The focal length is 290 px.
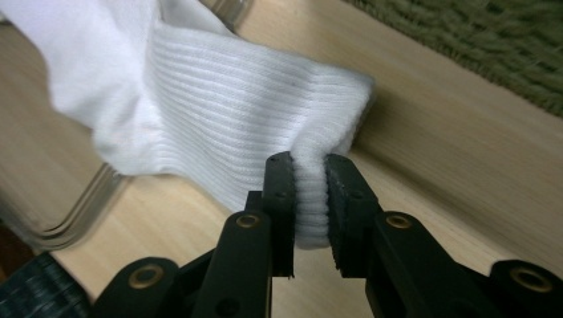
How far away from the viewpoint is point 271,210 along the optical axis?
74 millimetres

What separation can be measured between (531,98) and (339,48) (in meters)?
0.085

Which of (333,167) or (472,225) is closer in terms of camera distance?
(333,167)

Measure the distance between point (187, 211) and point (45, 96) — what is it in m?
0.122

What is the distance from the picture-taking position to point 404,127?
0.439 feet

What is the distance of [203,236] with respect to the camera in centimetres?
14.9

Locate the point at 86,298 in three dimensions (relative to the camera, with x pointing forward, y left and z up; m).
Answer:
(0.160, 0.108, -0.079)

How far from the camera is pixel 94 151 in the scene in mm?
168

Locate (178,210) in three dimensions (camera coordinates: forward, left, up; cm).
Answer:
(15.4, 5.5, -2.7)

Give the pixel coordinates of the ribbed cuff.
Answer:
(266, 105)

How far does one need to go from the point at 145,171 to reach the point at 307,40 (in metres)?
0.108

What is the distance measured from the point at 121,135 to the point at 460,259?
0.175 meters

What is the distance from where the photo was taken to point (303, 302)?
0.136 meters

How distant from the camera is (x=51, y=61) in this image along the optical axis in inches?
6.84

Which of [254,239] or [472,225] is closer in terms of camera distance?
[254,239]

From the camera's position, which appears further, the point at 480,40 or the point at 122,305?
the point at 480,40

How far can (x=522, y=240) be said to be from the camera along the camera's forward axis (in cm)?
12.0

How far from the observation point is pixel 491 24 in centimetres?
9.8
